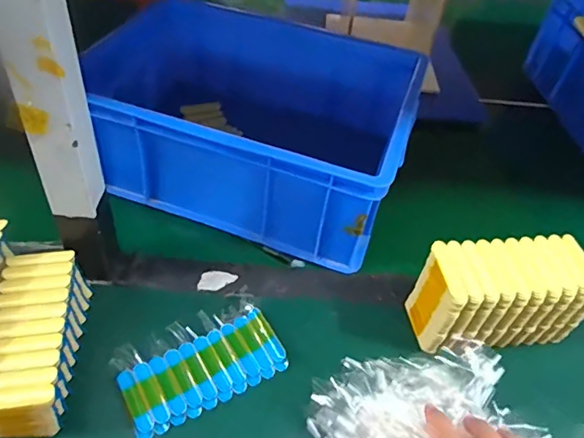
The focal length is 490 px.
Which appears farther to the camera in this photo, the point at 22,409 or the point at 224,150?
the point at 224,150

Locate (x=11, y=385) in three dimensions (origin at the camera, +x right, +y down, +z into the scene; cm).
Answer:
(-22.3, 13.2, 37.5)

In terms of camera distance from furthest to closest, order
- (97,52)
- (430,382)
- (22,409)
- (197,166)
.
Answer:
(97,52) > (197,166) > (430,382) > (22,409)

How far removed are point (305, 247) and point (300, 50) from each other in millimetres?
335

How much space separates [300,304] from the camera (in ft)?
1.741

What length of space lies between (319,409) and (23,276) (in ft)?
0.999

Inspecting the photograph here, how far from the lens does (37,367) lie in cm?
38.7

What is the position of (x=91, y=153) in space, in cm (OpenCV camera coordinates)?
(-17.8, -5.8, 42.4)

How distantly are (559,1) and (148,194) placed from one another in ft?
2.606

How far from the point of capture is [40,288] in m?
0.441

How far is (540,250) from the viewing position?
1.621 ft

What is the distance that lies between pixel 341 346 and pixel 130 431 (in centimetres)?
21.5

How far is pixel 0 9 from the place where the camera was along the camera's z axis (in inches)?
12.59

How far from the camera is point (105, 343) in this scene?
471 millimetres

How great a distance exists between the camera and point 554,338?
1.728 ft

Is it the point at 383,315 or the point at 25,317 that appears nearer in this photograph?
the point at 25,317

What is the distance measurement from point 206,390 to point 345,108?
20.10 inches

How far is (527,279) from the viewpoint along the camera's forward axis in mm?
465

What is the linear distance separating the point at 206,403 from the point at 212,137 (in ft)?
0.867

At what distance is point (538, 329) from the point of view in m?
0.508

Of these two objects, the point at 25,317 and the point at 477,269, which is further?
the point at 477,269

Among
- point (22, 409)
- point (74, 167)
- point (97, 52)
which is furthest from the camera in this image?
point (97, 52)

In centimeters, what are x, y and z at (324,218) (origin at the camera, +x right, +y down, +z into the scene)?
(3.5, -0.1, 52.7)
